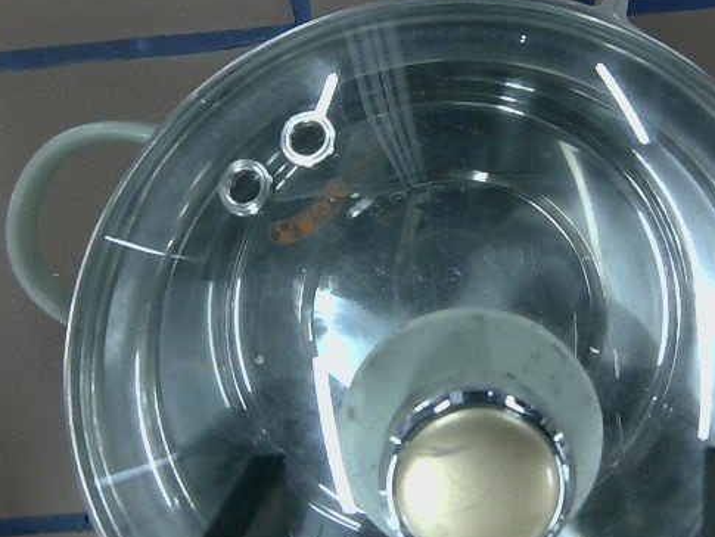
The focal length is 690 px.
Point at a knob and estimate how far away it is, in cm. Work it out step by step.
Pixel: (475, 472)
Edges: (394, 486), (565, 486)
Apparent span = 565 - 394 = 171 px
Physical span ~ 3.8 cm
Depth = focal length * physical span / apparent span = 690 * 3.8 / 171 = 15.3 cm
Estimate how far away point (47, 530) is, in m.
0.358
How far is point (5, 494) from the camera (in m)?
0.356
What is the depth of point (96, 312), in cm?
21.1
